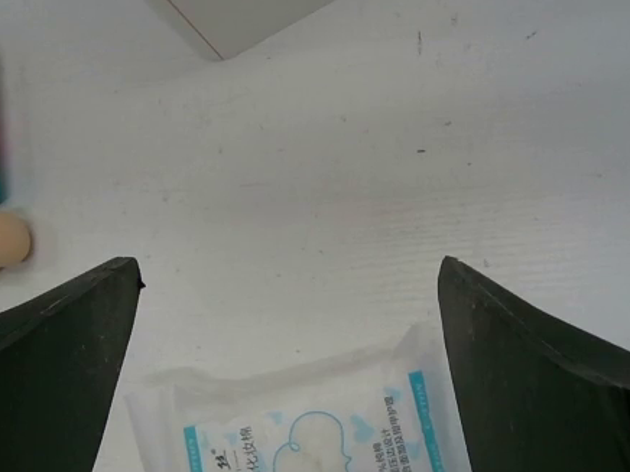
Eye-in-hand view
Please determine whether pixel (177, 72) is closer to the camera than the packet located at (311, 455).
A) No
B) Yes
A
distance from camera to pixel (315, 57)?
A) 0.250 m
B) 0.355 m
B
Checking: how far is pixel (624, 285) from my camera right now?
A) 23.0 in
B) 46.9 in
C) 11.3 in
C
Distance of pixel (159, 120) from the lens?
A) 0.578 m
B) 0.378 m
B
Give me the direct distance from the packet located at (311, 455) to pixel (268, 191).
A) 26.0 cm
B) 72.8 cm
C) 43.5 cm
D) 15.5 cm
D
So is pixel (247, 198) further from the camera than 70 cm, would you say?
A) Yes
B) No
B
